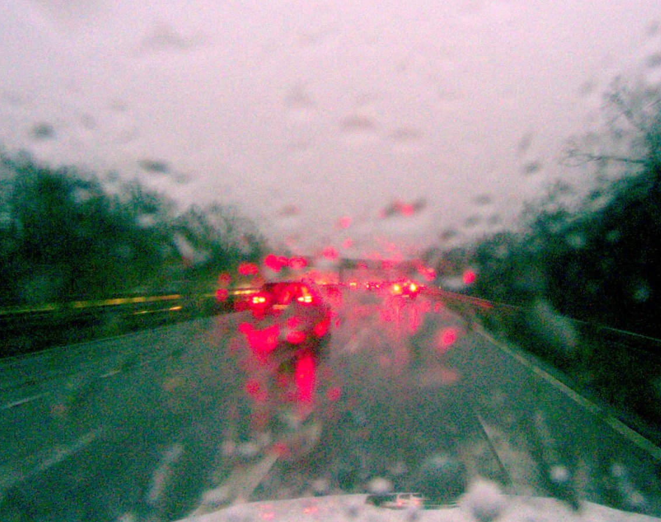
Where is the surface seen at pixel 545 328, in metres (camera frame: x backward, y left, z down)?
(-15.71, -6.30, 1.92)

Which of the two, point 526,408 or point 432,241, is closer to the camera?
point 526,408

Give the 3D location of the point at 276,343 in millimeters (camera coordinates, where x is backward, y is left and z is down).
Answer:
(-14792, 1261, 2092)

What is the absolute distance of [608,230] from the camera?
17838 mm

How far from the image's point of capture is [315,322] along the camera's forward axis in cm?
1488

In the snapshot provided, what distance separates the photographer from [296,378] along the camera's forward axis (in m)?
14.7

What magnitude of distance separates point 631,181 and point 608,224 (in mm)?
2120

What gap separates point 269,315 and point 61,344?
5.74 m

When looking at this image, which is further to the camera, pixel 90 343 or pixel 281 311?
pixel 90 343

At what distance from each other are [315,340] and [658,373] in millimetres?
8864

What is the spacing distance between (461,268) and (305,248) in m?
17.7

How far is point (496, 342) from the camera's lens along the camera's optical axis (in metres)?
13.4

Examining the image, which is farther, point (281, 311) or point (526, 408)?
point (281, 311)

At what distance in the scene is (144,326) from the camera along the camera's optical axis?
2068 cm

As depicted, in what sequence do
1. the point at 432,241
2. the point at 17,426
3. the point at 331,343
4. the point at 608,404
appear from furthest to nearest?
the point at 432,241 → the point at 331,343 → the point at 17,426 → the point at 608,404

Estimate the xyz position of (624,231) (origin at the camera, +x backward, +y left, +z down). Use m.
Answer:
(-17.63, -9.79, -0.96)

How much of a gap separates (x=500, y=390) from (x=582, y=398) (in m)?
1.07

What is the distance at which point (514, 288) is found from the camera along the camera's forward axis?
4879 cm

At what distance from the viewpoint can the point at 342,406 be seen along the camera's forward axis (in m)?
6.66

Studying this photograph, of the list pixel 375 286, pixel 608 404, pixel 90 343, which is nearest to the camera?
pixel 608 404

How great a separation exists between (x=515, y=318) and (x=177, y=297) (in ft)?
106

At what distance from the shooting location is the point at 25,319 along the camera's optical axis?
16420 mm

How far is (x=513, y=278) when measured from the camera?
49.5m
